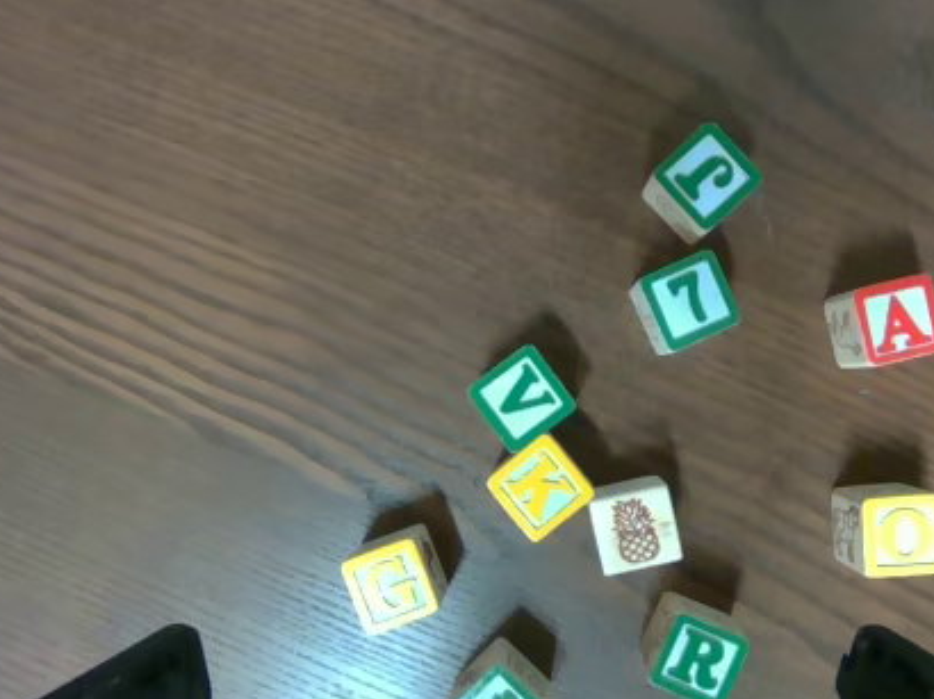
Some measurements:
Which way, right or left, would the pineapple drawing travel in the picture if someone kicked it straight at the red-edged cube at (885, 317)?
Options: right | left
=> right
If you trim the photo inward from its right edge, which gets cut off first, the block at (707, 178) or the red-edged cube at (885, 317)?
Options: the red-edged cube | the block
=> the red-edged cube
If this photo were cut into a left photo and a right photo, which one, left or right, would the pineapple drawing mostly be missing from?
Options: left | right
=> left
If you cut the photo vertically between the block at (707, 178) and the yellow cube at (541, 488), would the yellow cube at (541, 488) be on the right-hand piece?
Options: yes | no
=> no
